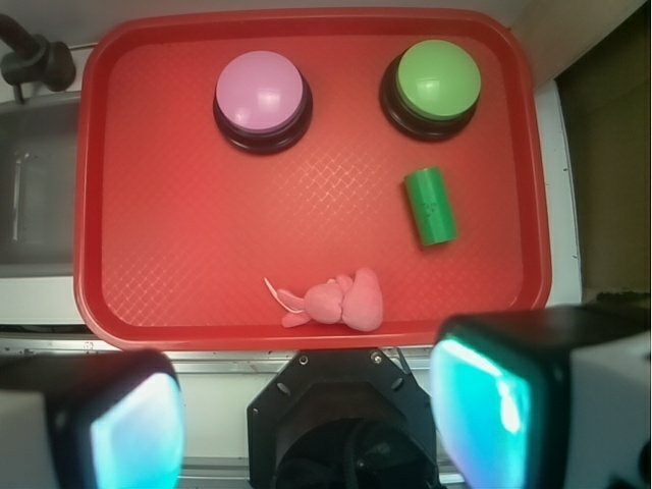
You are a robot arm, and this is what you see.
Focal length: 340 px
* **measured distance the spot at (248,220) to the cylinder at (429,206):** 15.6 cm.
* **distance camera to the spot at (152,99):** 30.8 cm.
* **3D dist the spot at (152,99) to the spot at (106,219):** 12.1 cm.
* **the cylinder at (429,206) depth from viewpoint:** 27.9 cm.
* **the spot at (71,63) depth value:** 30.8 cm.
